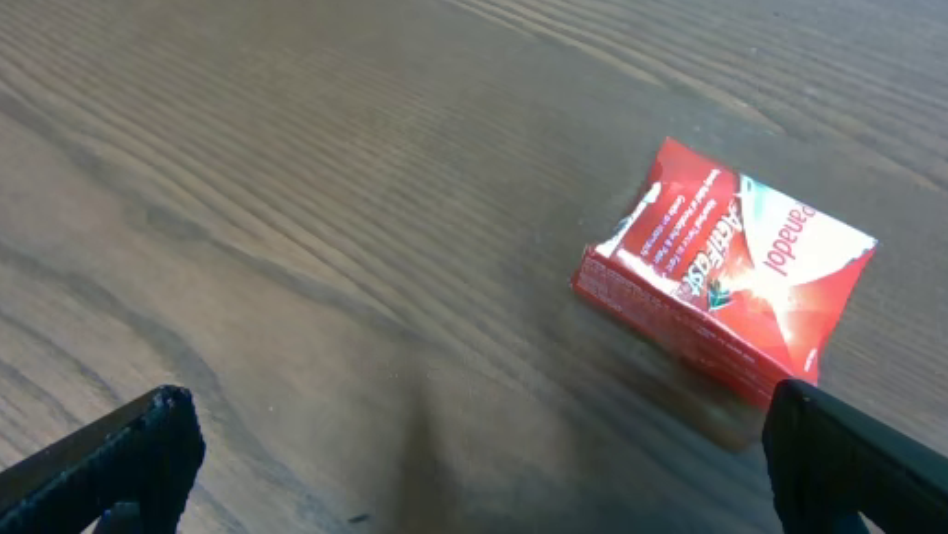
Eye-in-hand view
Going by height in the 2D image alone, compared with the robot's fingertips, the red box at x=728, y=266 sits higher.
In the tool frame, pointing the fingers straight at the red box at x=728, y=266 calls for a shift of 89 mm right and 37 mm down.
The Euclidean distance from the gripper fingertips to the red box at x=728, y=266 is 141 mm.
